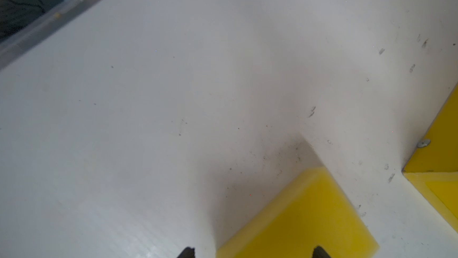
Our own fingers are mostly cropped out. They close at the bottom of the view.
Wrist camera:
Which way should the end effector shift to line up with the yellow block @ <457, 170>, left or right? Right
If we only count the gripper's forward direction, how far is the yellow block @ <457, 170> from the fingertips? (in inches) 2.0 in
